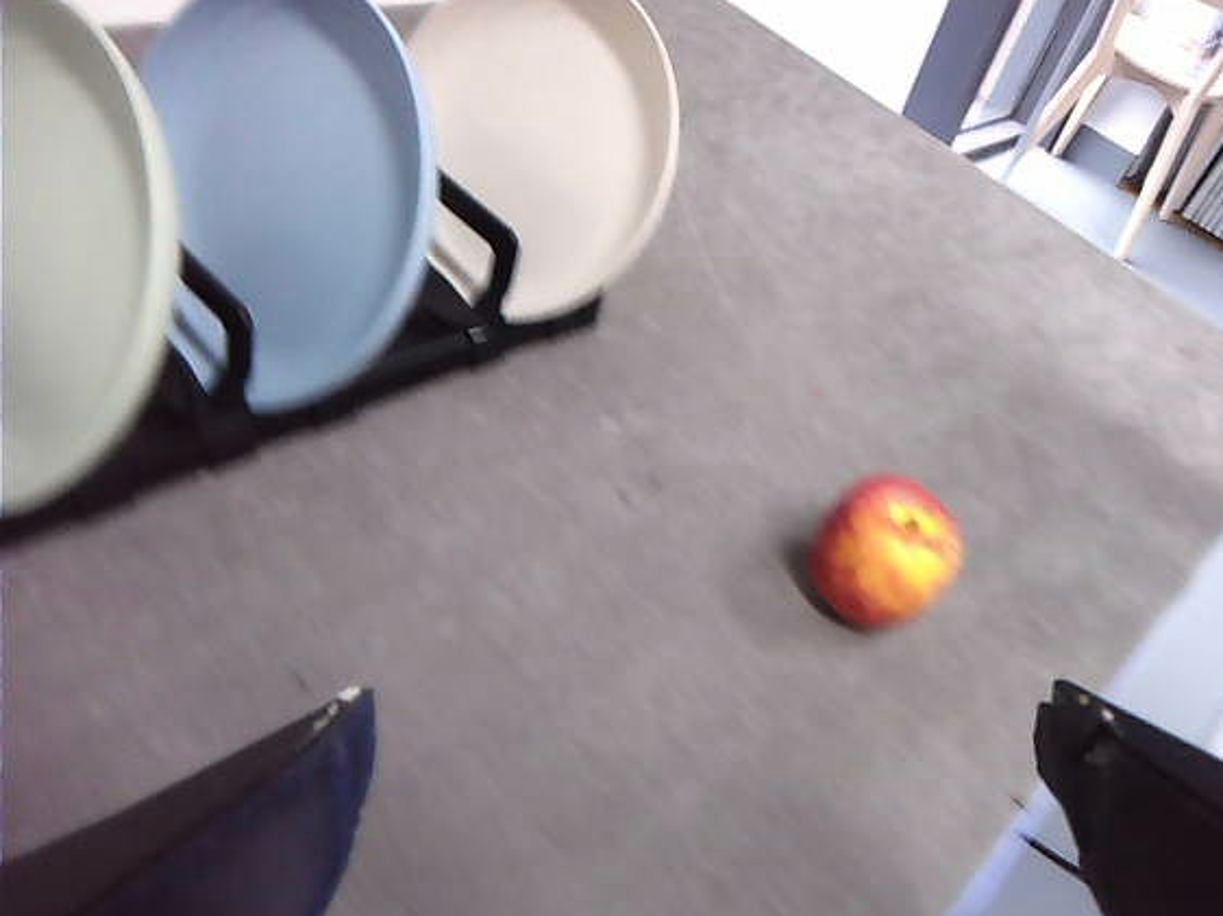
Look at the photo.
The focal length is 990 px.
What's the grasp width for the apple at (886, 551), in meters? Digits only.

0.080

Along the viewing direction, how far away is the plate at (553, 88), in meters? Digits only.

0.581

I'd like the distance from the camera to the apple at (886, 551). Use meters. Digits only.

0.489

